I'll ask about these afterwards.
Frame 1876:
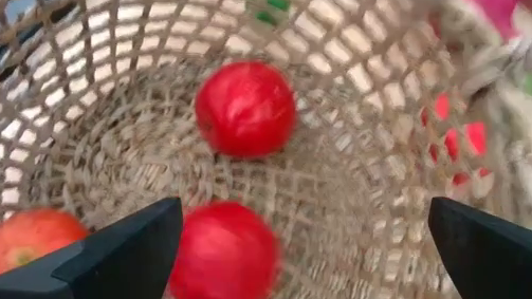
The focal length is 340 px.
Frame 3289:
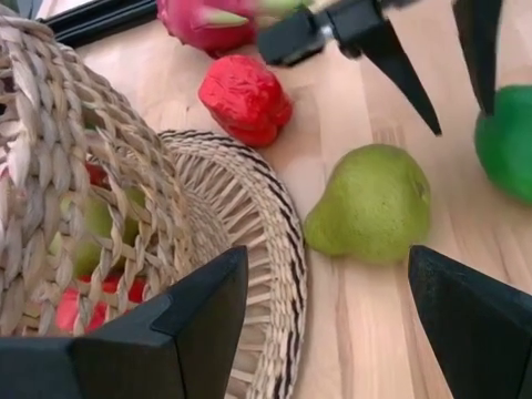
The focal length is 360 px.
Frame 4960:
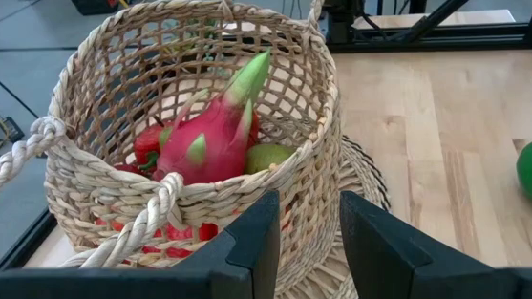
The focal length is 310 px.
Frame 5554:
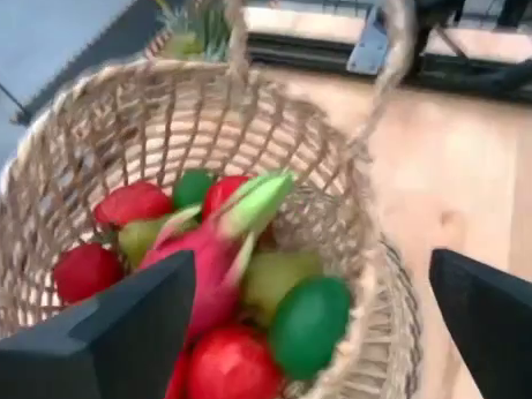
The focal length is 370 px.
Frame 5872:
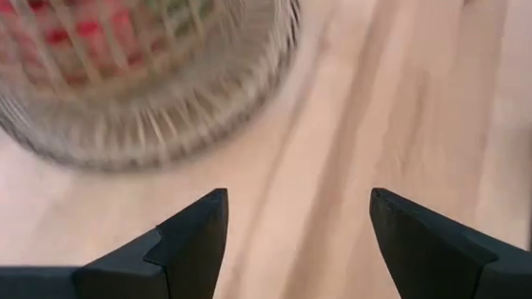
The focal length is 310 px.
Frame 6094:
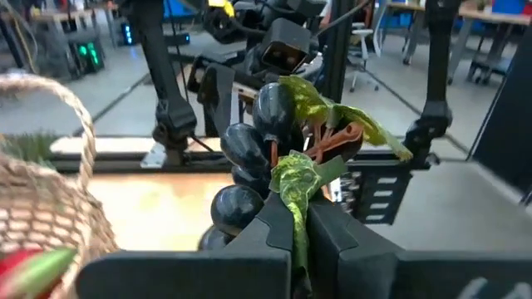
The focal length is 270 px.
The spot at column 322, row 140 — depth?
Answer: Close to 11.7 centimetres.
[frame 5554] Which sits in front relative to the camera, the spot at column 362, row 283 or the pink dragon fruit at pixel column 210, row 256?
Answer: The nearer one is the spot at column 362, row 283.
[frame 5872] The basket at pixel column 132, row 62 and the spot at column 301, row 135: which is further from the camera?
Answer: The farther one is the spot at column 301, row 135.
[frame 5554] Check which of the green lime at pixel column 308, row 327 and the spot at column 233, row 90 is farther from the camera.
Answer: That's the spot at column 233, row 90.
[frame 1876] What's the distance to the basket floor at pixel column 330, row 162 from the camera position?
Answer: I'd estimate 31.6 centimetres.
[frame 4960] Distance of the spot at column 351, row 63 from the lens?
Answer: Depth: 62.4 centimetres.
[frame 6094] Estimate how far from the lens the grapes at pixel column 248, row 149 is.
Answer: Depth: 12.4 centimetres.
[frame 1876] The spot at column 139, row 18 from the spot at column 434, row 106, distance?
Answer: Somewhere around 23.4 centimetres.
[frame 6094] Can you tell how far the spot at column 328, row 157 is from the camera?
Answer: Maybe 11.5 centimetres.
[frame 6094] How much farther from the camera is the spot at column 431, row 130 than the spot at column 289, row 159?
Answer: Something like 50.5 centimetres.
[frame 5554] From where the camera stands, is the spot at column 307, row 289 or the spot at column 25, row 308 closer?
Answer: The spot at column 307, row 289, it seems.
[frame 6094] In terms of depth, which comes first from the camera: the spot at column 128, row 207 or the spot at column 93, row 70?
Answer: Going with the spot at column 128, row 207.
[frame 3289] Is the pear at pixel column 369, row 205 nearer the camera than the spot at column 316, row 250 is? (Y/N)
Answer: Y.
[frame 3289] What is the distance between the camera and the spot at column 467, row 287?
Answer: Somewhere near 7.2 centimetres.
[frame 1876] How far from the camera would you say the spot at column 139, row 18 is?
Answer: It's roughly 28.3 centimetres from the lens.
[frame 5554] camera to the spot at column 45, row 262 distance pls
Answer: 36.9 centimetres or so.
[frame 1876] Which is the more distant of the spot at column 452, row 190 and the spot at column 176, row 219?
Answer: The spot at column 452, row 190 lies farther out.
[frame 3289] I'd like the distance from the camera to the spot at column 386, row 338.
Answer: Roughly 23.9 centimetres.
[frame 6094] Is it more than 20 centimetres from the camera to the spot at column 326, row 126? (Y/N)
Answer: N.
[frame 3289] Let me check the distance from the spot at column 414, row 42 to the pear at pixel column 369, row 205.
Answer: About 21.9 centimetres apart.
